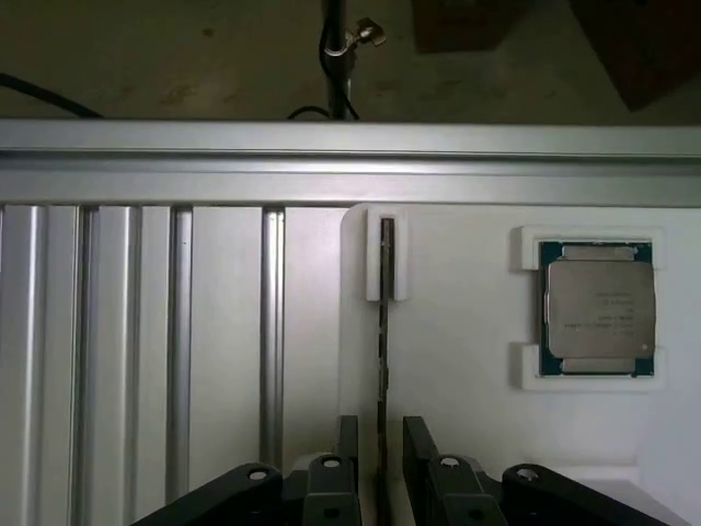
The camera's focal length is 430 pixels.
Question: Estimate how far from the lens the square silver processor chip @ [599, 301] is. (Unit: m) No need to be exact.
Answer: The depth is 0.17 meters.

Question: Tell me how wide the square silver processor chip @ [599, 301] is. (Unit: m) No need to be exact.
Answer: roughly 0.04 meters

